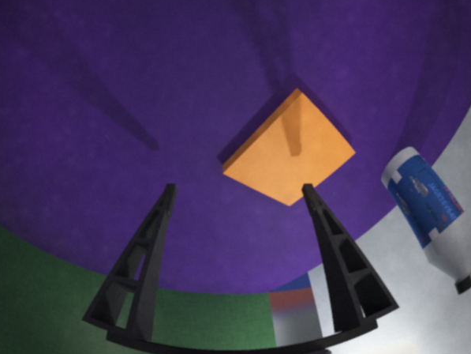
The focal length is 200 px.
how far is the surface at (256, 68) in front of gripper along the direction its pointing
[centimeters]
About 2.2 centimeters.
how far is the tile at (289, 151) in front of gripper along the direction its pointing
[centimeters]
About 1.7 centimeters.
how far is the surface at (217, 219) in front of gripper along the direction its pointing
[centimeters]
About 2.8 centimeters.
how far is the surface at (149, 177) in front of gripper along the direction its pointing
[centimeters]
About 2.1 centimeters.
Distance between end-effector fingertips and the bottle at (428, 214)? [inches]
The fingertips are 7.6 inches from the bottle at (428, 214).
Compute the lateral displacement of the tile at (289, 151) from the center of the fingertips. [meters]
Looks like 0.038 meters right.
